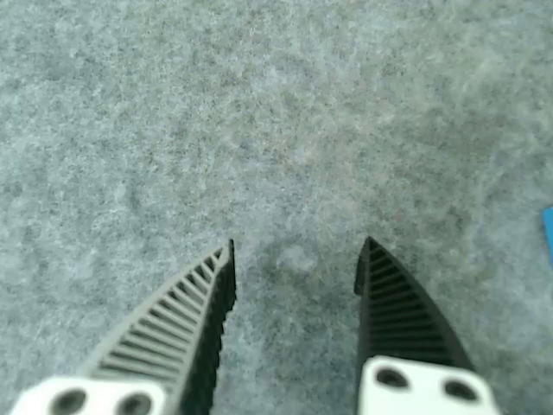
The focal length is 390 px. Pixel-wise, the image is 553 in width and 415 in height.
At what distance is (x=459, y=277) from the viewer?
13.3 centimetres

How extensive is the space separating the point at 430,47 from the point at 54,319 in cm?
16.5

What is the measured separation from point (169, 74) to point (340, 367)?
0.396ft

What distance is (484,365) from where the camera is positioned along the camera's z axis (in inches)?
5.09

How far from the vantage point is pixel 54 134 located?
0.147 m

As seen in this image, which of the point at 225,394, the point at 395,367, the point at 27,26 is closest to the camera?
the point at 395,367

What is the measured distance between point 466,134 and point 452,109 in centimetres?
1.0

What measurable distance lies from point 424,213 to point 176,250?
0.088 m

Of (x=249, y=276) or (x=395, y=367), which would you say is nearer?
(x=395, y=367)

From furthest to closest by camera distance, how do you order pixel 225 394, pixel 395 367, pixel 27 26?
1. pixel 27 26
2. pixel 225 394
3. pixel 395 367

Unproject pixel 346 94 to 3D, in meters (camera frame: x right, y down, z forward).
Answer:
(0.028, -0.039, 0.144)

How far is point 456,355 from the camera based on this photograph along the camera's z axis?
83 mm

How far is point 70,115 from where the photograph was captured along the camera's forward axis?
14.7cm

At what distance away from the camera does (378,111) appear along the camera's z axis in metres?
0.142

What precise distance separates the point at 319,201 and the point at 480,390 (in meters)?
0.078

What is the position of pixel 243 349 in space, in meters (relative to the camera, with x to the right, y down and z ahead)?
(-0.008, 0.050, 0.133)

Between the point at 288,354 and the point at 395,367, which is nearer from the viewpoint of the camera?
the point at 395,367

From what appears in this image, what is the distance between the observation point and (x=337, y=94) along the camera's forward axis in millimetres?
144

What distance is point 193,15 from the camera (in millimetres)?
150

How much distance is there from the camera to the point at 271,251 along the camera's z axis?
5.41 inches

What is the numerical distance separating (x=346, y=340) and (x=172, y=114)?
0.332 feet

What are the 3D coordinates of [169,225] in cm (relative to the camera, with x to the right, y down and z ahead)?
(-3.5, 0.8, 14.0)
